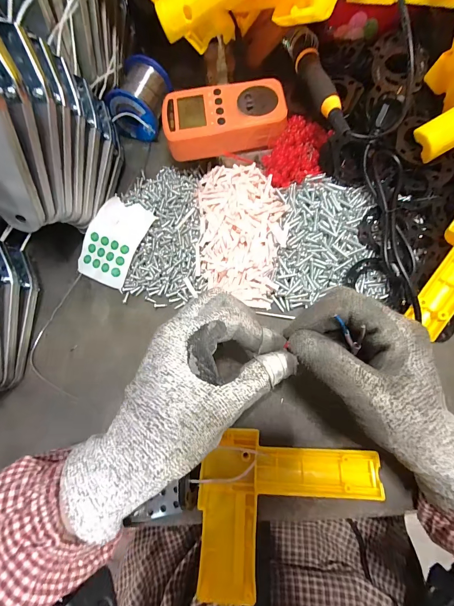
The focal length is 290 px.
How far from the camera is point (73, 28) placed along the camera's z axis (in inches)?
10.80

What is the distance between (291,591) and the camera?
1.039 feet

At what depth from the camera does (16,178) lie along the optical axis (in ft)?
0.705

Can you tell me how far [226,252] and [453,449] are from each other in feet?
0.768

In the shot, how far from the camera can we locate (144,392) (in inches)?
6.23

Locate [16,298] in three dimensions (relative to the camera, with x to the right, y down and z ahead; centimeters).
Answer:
(-20.1, -0.4, 27.5)

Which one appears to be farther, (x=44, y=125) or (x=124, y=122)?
(x=124, y=122)

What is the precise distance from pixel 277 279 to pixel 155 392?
0.599 feet

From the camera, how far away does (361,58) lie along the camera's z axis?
0.326 meters

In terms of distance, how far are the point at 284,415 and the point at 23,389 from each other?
258mm

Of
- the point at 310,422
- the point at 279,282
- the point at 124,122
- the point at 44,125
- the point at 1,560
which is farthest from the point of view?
the point at 124,122

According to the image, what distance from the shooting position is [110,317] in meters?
0.306

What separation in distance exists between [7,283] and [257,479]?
0.931 feet

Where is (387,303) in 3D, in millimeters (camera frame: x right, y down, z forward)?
(163, 0, 292)

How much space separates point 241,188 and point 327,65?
18.5 cm

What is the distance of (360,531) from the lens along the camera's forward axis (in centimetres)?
39.1

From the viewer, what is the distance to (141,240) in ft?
1.019

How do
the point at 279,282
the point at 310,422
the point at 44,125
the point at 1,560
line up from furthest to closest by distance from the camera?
the point at 279,282
the point at 310,422
the point at 44,125
the point at 1,560

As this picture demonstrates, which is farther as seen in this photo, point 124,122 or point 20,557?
point 124,122

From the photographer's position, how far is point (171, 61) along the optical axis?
1.342 feet

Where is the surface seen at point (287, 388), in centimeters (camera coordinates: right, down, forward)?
(5.8, 8.3, 27.7)

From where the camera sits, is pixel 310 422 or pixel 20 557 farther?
pixel 310 422

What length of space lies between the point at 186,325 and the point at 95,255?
19.6cm
